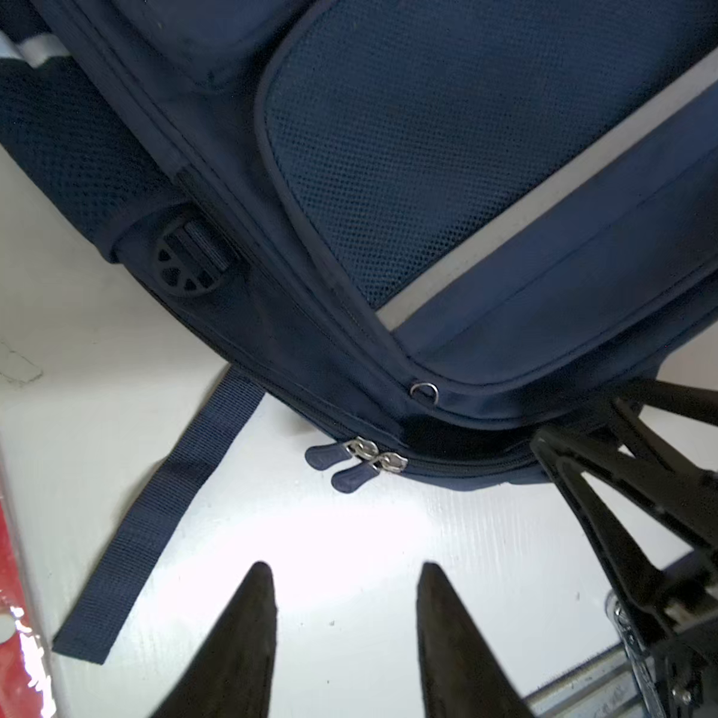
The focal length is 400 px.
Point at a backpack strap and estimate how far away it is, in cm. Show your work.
Location: (104, 604)
Endpoints: (134, 503), (175, 528)
Apparent size = √((175 - 134)² + (528 - 503)²) = 48 px
Real size ≈ 2.3 cm
Distance = focal length · real size / apparent size = 400 · 2.3 / 48 = 19.2 cm
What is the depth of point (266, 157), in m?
0.142
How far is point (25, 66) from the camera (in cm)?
15.2
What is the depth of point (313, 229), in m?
0.145
